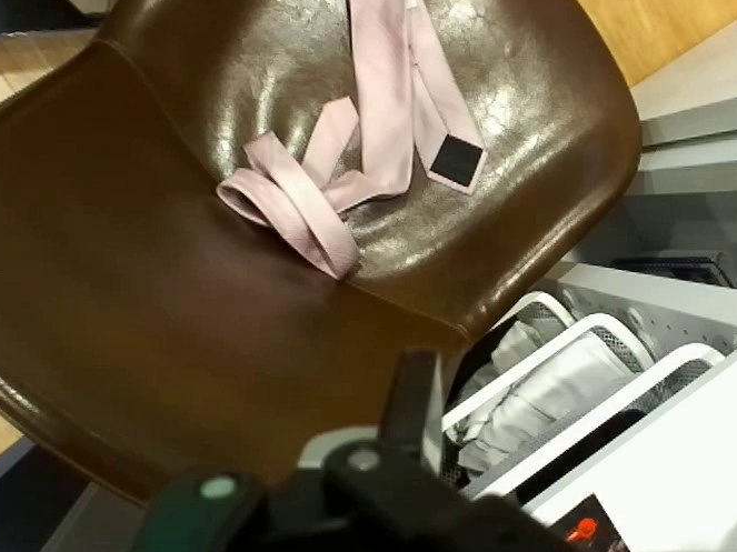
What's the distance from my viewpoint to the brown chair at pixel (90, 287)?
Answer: The brown chair at pixel (90, 287) sits 60.3 cm from the camera.
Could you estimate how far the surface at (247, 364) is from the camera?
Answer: From the viewpoint of this photo, the surface at (247, 364) is 66.4 cm away.
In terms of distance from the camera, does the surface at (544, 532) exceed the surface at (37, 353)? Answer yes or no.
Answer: no
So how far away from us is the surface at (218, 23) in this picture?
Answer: The z-distance from the camera to the surface at (218, 23) is 80.8 cm.
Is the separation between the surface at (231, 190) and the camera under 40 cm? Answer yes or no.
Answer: no
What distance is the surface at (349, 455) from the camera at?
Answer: The depth of the surface at (349, 455) is 11.9 cm.
